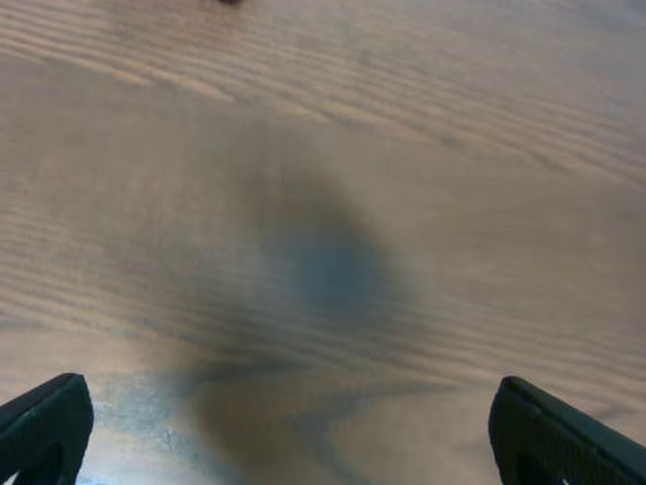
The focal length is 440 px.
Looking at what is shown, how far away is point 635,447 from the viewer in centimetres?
6.7

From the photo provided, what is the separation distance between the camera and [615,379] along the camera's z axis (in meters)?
0.302

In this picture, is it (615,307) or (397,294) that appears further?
(615,307)

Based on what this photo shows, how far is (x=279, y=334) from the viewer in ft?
0.848

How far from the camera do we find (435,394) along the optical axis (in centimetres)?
26.8

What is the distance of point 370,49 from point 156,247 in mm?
247

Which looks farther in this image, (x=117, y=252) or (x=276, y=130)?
(x=276, y=130)

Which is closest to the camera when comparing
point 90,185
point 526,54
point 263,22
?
point 90,185

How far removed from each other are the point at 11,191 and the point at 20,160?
0.89 inches

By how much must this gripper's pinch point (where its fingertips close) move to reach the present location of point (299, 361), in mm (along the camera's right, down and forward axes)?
(-5, 36, 160)

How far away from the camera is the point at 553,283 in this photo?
32.2 centimetres

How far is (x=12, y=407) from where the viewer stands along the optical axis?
0.071 meters

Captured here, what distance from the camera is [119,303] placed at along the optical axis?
24.2 cm

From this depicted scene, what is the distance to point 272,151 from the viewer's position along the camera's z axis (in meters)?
0.309

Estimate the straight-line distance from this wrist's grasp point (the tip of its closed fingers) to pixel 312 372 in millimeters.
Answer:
165

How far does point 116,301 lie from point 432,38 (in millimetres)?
345

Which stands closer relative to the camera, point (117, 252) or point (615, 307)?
point (117, 252)

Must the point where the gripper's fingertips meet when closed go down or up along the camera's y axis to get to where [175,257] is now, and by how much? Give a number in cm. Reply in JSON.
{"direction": "up", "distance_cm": 2.4}

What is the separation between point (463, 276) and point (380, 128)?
0.128 metres

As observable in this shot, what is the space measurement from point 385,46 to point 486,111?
4.00 inches

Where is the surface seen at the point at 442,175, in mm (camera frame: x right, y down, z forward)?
(89, -50, 338)

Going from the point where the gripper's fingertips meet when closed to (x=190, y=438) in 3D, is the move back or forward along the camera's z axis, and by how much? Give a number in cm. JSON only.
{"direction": "forward", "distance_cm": 13.0}

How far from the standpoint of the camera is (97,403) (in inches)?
8.64

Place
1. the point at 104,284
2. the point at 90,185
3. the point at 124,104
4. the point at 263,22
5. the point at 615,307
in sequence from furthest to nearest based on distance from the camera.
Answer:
the point at 263,22 → the point at 615,307 → the point at 124,104 → the point at 90,185 → the point at 104,284

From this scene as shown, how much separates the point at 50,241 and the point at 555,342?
1.075 feet

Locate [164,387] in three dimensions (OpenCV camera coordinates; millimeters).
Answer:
(-86, 79, 231)

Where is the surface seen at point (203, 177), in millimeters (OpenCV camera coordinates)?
(-80, -44, 288)
